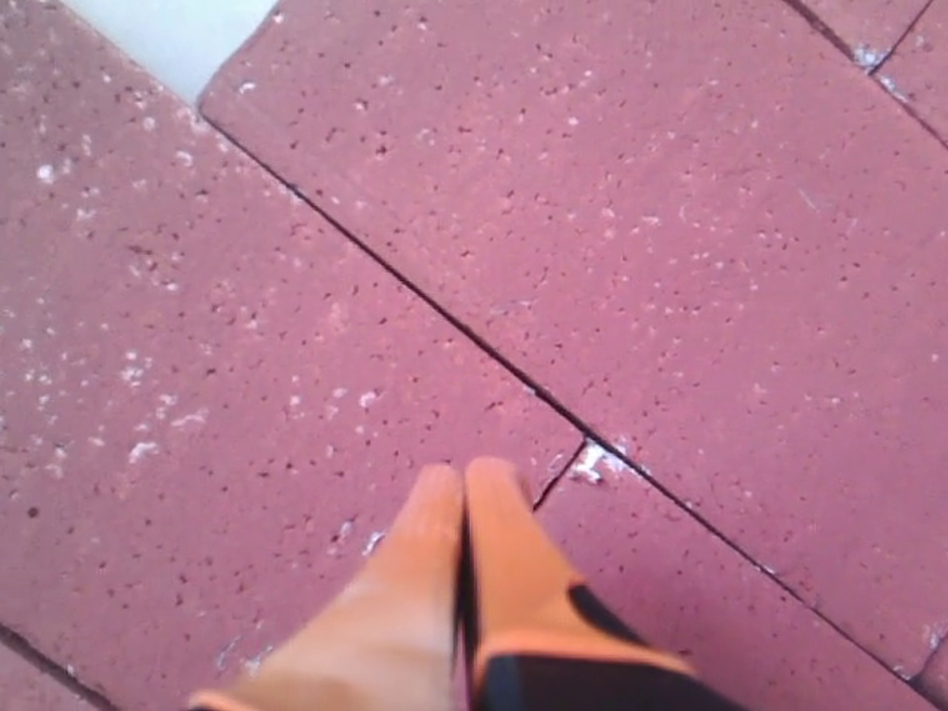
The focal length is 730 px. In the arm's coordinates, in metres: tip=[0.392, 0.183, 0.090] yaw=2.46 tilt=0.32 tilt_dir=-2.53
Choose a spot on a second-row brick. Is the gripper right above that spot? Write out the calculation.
Second-row brick: at (224, 415)
Where the gripper would land: (444, 443)
Error right in the image: about -0.051 m
Error up in the image: about 0.007 m
Image right, in the arm's axes = (cos(yaw), sin(yaw)) = (cos(2.46), sin(2.46)) = (-0.777, 0.630)
Image up, in the arm's axes = (-sin(yaw), cos(yaw)) = (-0.630, -0.777)
Move = error right * image right + error up * image up = -0.051 * (-0.777, 0.630) + 0.007 * (-0.630, -0.777) = (0.035, -0.038) m
Goal = tip + move = (0.392, 0.183) + (0.035, -0.038) = (0.427, 0.145) m
Length of the move = sqrt(0.035^2 + (-0.038)^2) = 0.052 m
Lined up (within 0.02 m)? 0.052 >= 0.02, so no
